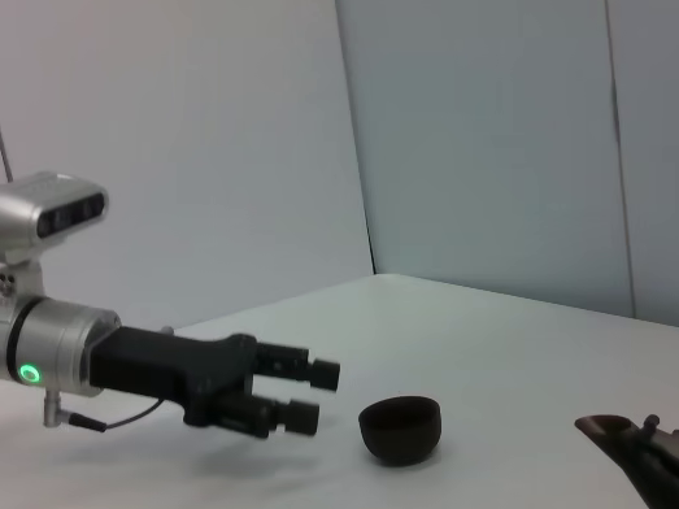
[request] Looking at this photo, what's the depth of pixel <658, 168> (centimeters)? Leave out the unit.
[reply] 64.4
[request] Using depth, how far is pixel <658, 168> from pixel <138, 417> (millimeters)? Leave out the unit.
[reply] 463
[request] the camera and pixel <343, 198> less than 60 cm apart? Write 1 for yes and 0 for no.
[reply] 0
